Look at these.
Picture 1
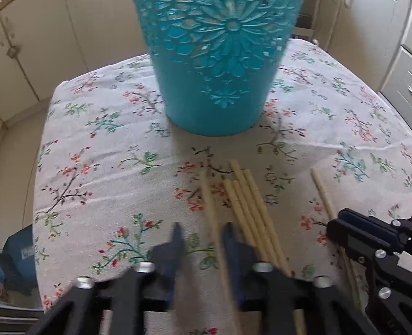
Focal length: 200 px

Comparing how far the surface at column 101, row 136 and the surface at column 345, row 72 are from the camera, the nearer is the surface at column 101, row 136.
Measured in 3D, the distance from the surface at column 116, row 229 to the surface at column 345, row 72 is forty-one centimetres.
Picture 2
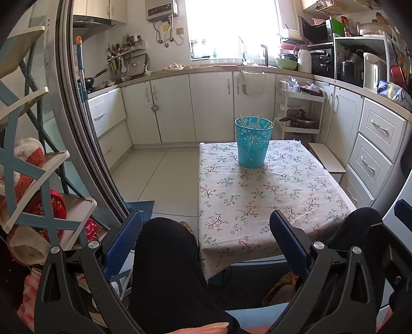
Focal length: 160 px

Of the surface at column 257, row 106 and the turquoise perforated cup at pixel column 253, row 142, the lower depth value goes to the turquoise perforated cup at pixel column 253, row 142.
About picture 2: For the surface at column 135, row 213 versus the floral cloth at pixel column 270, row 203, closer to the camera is the surface at column 135, row 213.
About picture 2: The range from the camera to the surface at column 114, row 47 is one hundred thirty-two centimetres.
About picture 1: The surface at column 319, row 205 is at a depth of fourteen centimetres.
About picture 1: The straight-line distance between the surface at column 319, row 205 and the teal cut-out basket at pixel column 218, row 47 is thirteen centimetres.
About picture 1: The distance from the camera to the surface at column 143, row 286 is seven centimetres.
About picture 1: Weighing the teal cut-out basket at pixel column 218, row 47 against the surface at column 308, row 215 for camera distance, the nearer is the teal cut-out basket at pixel column 218, row 47.
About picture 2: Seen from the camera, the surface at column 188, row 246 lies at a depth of twenty-eight centimetres.
